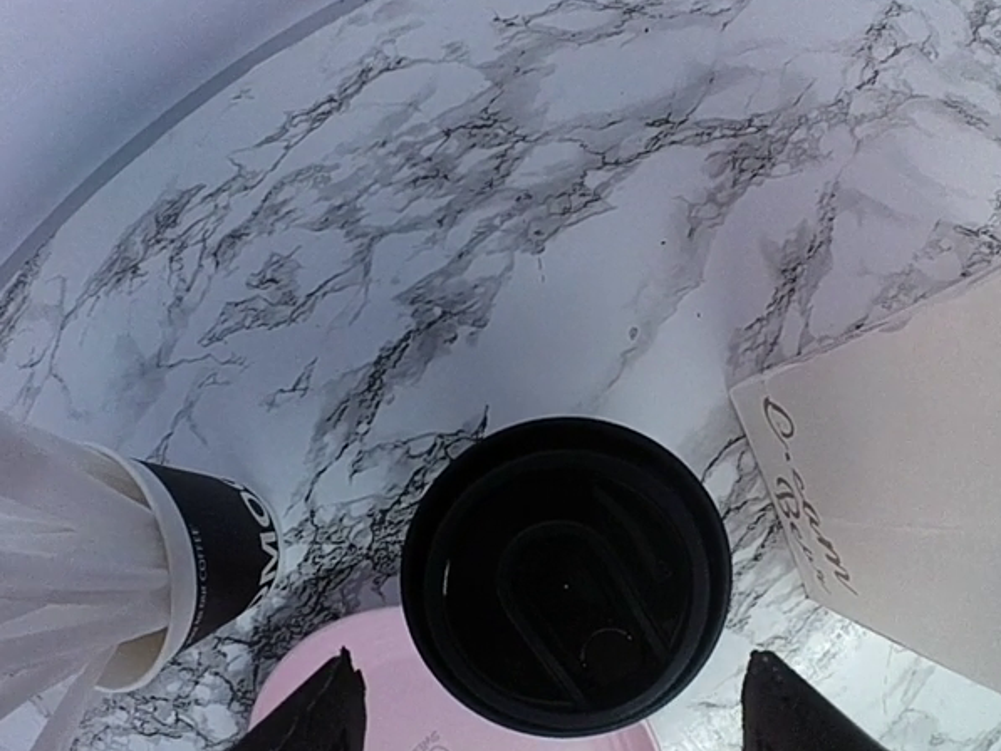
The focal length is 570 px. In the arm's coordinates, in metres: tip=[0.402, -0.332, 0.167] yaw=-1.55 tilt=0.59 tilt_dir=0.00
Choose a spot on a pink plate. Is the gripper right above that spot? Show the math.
Pink plate: pixel (426, 740)
Spot straight below the gripper: (551, 637)
Error right in the picture ≈ -0.060 m
Error up in the picture ≈ -0.087 m
Picture right, in the arm's axes = (cos(yaw), sin(yaw)) = (cos(-1.55), sin(-1.55)) = (0.021, -1.000)
Picture up, in the arm's axes = (-sin(yaw), cos(yaw)) = (1.000, 0.021)
Move = error right · picture right + error up · picture up = -0.060 · (0.021, -1.000) + (-0.087) · (1.000, 0.021) = (-0.088, 0.058) m
Target = tip + move = (0.402, -0.332) + (-0.088, 0.058) = (0.314, -0.274) m
Length of the move = √((-0.088)² + 0.058²) = 0.105 m
Lined up (within 0.02 m)? 0.105 ≥ 0.02, so no
